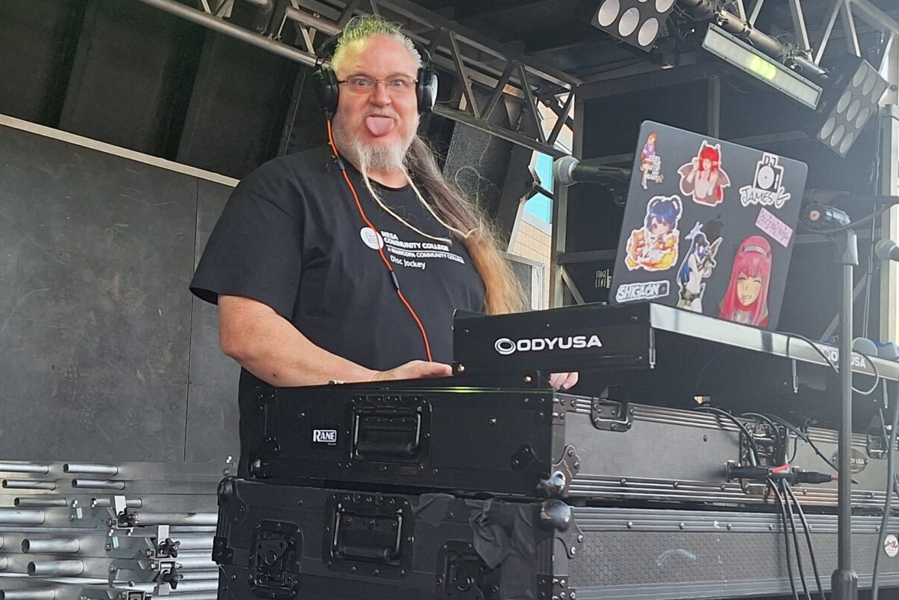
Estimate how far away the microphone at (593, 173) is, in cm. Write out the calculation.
Edge pixels: (553, 173), (629, 169)
Physical span parallel to the image plane ≈ 12.7 cm
Apparent span = sqrt((629 - 553)^2 + (173 - 169)^2) = 76 px
Focal length ≈ 1200 px
Distance from the camera = focal length * physical span / apparent span = 1200 * 12.7 / 76 = 200.5 cm
